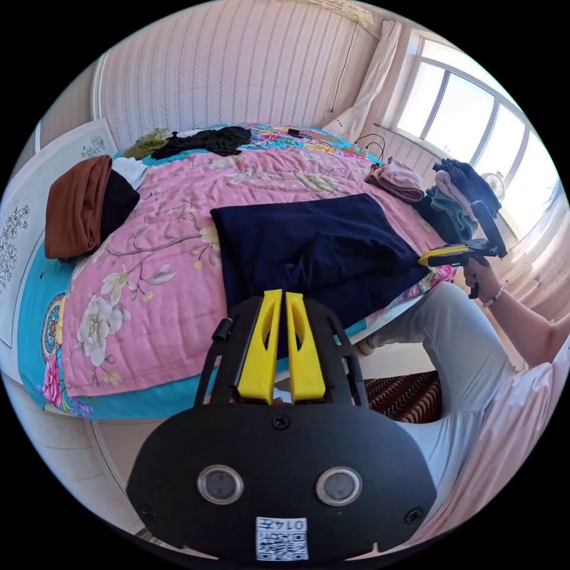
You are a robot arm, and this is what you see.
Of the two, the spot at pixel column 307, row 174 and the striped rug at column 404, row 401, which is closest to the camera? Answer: The striped rug at column 404, row 401.
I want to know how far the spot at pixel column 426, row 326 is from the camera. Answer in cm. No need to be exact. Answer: Around 42 centimeters.
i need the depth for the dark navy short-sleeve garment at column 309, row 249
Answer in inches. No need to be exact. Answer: Around 11 inches.
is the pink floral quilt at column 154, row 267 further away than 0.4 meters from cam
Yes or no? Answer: No.
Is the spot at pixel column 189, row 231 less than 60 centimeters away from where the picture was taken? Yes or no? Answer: Yes.
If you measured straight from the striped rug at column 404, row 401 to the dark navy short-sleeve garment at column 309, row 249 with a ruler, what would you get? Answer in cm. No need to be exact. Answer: Around 44 centimeters.
